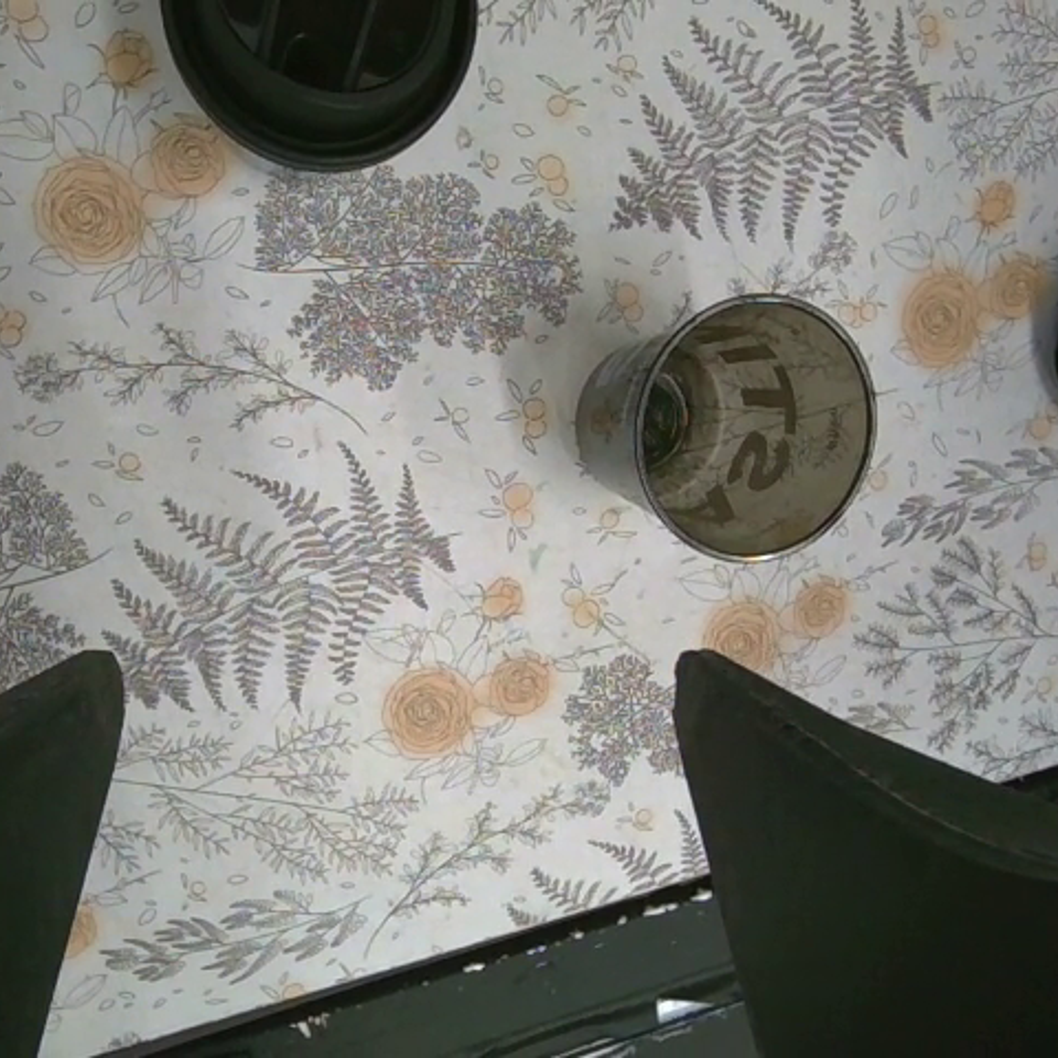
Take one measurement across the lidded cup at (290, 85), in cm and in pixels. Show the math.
Physical size ≈ 7.8 cm
Endpoints: (186, 85), (461, 85)
Apparent size = 461 - 186 = 275 px
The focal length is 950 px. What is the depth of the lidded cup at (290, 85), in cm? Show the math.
Distance from the camera = focal length × physical size / apparent size = 950 × 7.8 / 275 = 26.9 cm
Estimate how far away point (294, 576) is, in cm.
38.4
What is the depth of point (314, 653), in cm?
39.1
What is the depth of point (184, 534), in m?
0.37
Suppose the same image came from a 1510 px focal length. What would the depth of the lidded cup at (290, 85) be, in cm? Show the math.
Distance from the camera = focal length × physical size / apparent size = 1510 × 7.8 / 275 = 42.8 cm
